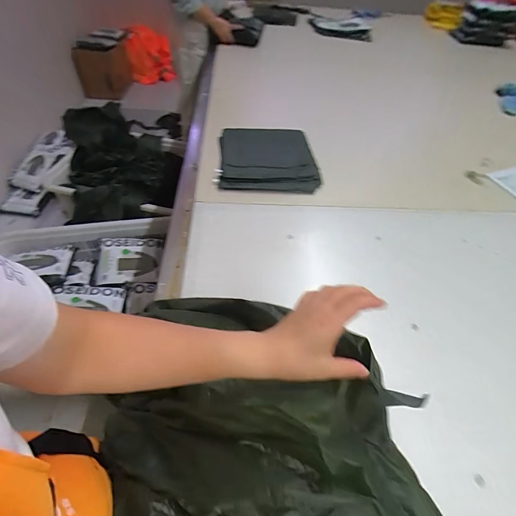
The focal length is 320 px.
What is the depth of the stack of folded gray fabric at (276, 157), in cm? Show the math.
Edges: (217, 176), (321, 181)
Actual size ≈ 32.3 cm
Size in pixels = √((321 - 217)² + (181 - 176)²) = 104 px
Depth = focal length × actual size / size in pixels = 320 × 32.3 / 104 = 99.4 cm
